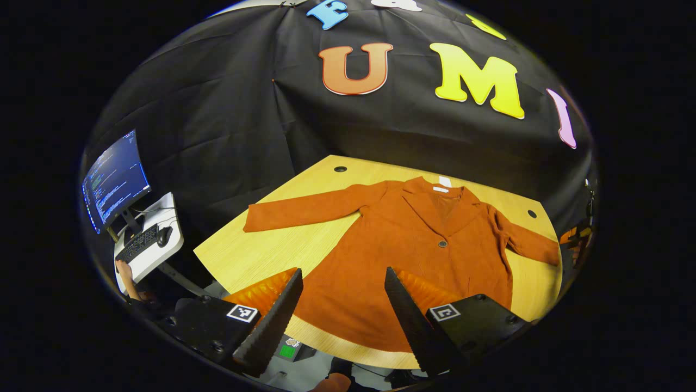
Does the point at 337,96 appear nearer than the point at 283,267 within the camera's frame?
No

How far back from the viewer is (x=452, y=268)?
0.285 m

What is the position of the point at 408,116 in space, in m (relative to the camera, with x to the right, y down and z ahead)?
(0.222, -0.334, 0.536)

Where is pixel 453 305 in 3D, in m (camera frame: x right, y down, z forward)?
(0.058, 0.065, 0.063)

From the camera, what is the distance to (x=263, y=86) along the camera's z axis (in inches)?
23.91

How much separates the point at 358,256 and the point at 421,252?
13.6 centimetres

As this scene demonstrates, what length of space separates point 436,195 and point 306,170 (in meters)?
0.519

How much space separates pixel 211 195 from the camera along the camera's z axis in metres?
0.728

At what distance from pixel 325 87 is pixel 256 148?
0.476m

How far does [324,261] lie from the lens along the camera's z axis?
338 millimetres

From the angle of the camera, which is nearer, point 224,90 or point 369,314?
point 369,314

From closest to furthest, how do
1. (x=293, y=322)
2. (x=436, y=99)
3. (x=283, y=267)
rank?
(x=293, y=322) → (x=283, y=267) → (x=436, y=99)

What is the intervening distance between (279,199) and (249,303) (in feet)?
1.636

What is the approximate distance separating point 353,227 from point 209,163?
0.784 meters

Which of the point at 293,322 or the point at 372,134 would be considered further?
the point at 372,134

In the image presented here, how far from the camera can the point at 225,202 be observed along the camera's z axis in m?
0.793

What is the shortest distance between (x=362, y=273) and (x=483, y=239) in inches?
12.85

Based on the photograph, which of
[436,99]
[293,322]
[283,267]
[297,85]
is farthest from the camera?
[297,85]

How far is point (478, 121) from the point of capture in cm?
41.1

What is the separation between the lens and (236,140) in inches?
26.94

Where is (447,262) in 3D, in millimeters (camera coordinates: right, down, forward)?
(213, 154, 299)

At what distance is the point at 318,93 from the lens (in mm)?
615

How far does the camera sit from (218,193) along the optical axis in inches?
29.46
